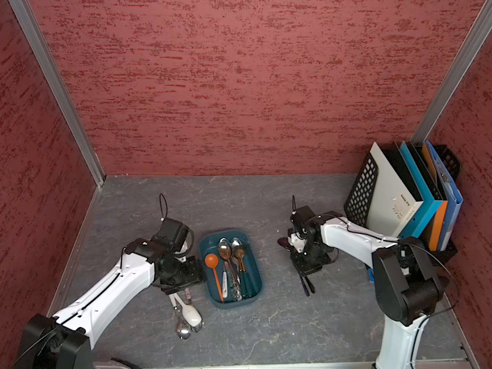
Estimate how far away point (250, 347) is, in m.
0.832
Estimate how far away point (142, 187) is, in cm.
120.3
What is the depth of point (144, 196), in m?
1.173
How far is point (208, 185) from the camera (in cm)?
121.2
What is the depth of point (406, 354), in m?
0.594
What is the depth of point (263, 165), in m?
1.228
